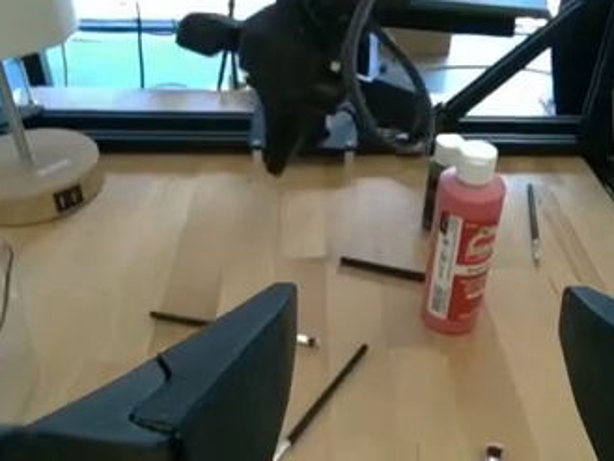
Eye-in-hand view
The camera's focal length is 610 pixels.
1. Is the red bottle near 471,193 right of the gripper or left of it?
right
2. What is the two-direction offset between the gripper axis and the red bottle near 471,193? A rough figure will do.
right by 6 cm, down by 8 cm
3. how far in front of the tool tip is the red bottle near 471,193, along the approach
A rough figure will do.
31 cm
